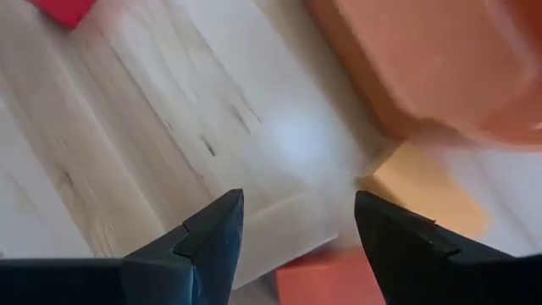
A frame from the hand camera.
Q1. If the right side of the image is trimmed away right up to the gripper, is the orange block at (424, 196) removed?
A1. Yes.

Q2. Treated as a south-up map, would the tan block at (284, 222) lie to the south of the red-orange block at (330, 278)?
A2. Yes.

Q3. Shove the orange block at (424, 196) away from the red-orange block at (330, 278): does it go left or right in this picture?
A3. Right.

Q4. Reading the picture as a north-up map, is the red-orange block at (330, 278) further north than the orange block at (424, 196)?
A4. No.

